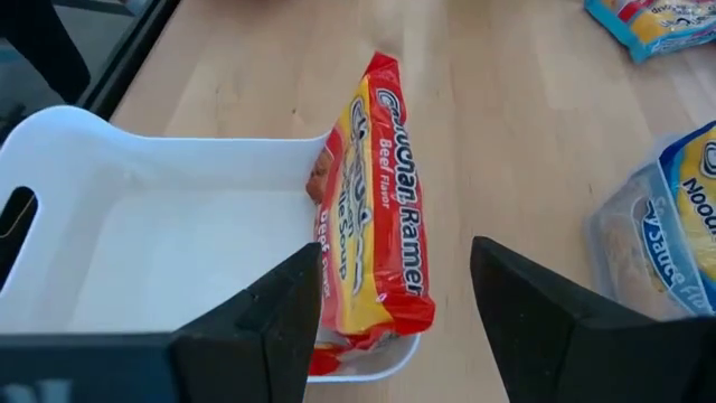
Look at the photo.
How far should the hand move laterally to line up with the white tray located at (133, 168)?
Looks like 6.1 inches to the left.
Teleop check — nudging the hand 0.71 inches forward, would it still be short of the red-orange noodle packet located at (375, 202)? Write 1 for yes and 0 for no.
1
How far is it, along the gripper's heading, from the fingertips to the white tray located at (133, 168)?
The white tray located at (133, 168): 5.1 inches.
